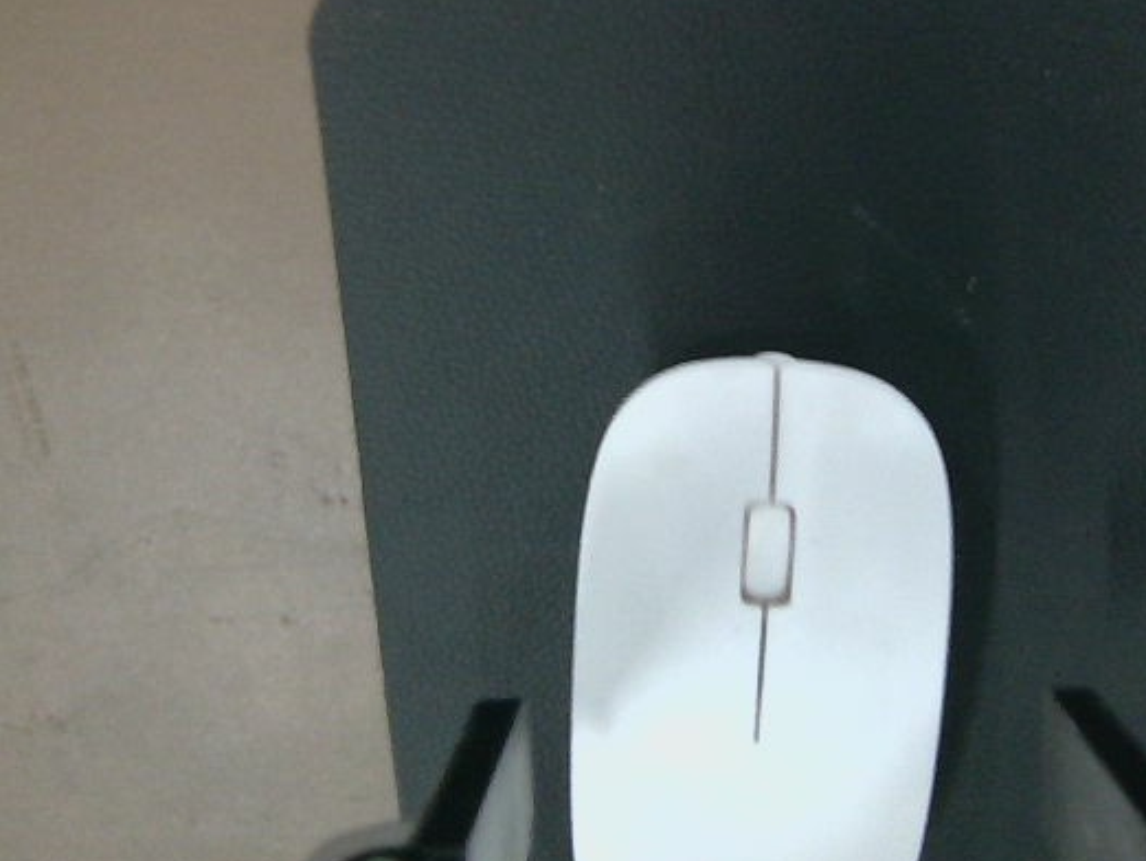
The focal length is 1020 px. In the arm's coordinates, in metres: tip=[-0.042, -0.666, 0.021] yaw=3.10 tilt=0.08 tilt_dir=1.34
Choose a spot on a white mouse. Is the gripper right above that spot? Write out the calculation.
White mouse: pixel (762, 629)
Going straight down, the gripper lands at: (779, 728)
Gap right in the picture ≈ -0.003 m
Gap up in the picture ≈ 0.018 m
Picture right, in the arm's axes = (cos(yaw), sin(yaw)) = (cos(3.10), sin(3.10)) = (-0.999, 0.042)
Picture up, in the arm's axes = (-sin(yaw), cos(yaw)) = (-0.042, -0.999)
Move = gap right * picture right + gap up * picture up = -0.003 * (-0.999, 0.042) + 0.018 * (-0.042, -0.999) = (0.002, -0.018) m
Goal = tip + move = (-0.042, -0.666) + (0.002, -0.018) = (-0.040, -0.684) m
Length of the move = sqrt(0.002^2 + (-0.018)^2) = 0.018 m
Lined up (within 0.02 m)? 0.018 < 0.02, so yes
